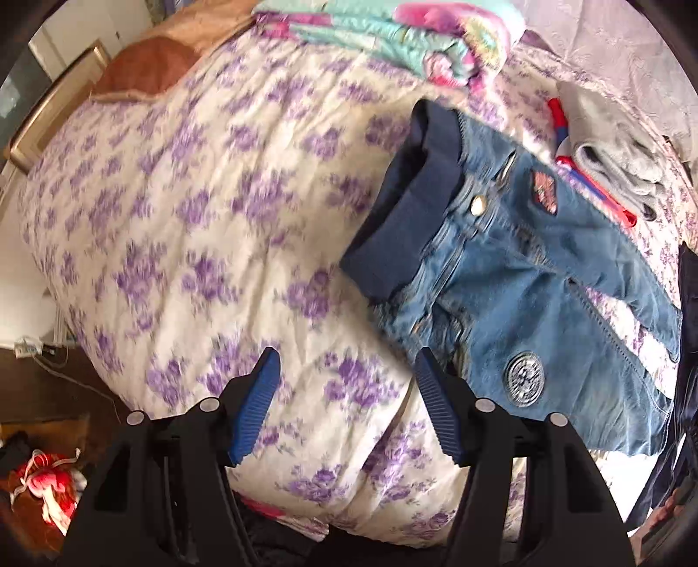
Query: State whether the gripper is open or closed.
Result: It is open.
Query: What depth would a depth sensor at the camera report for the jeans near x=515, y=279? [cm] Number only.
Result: 24.1
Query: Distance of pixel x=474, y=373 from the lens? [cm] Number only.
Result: 21.3
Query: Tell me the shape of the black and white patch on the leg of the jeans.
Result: The patch is round.
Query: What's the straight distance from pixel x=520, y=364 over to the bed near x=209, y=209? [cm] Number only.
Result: 37.1
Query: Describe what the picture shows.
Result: An open black gripper with blue finger pads reaches over a bed with a purple-flowered cover, where a pair of blue jeans lies near a folded grey cloth and a folded turquoise and pink flowered blanket.
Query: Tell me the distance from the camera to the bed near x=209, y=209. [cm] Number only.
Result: 25.9
